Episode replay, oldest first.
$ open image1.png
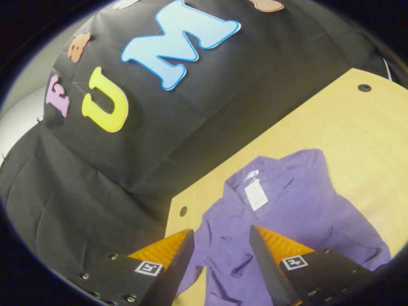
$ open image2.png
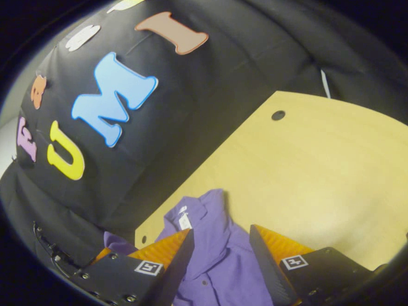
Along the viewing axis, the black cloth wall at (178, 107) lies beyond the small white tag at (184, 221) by 6.9 centimeters.
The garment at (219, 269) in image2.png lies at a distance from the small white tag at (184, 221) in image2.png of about 25.1 centimeters.
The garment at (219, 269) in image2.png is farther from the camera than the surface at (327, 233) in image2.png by 5.4 centimeters.
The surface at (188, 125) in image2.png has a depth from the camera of 55.7 centimeters.
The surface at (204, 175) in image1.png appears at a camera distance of 68.7 centimeters.
